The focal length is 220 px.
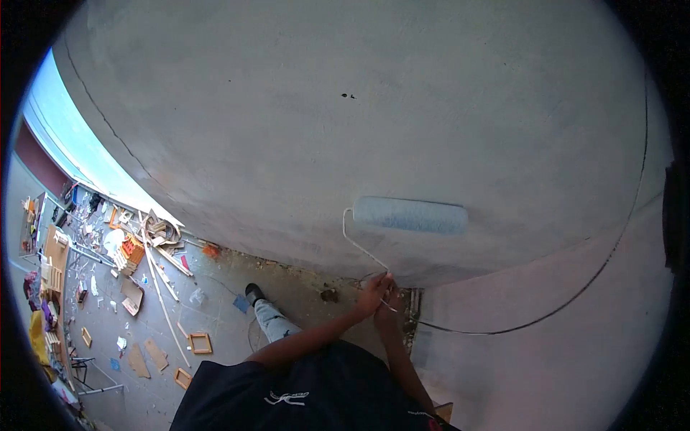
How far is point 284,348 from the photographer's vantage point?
40.5 cm

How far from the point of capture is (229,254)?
4.463 feet

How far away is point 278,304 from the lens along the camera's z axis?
4.068 feet

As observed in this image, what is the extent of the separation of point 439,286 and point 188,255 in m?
1.704

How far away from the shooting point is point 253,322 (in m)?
1.223

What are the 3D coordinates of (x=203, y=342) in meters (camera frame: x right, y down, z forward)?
(-0.924, 0.829, 1.059)

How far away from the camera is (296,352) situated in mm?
428

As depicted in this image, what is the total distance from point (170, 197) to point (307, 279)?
3.214ft

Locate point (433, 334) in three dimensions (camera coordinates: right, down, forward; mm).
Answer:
(571, 753, 1174)

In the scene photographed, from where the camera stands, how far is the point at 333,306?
4.395 ft

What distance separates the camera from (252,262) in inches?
54.88

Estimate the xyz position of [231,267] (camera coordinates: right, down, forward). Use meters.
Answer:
(-0.764, 0.345, 1.326)

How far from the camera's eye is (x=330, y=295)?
1.374 m

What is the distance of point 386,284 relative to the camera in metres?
0.489

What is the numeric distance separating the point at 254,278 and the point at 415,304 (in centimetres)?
115.0
